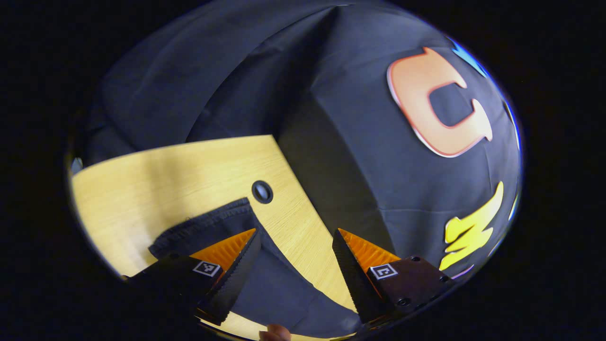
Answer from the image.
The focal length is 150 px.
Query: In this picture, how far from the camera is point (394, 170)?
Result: 29 cm
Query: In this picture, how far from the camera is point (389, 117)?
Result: 26 cm
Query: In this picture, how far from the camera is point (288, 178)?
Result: 40 cm
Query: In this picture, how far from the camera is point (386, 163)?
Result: 29 cm
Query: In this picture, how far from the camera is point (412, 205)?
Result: 28 cm
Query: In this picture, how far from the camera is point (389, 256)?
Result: 8 cm
